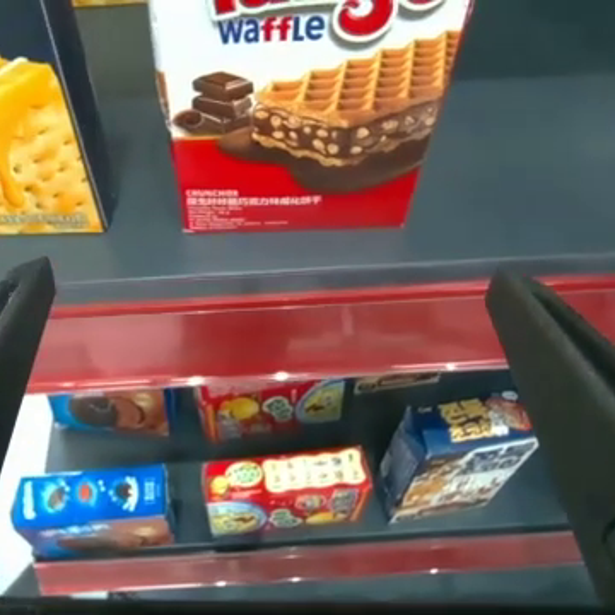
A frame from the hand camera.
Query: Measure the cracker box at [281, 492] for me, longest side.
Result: 146 mm
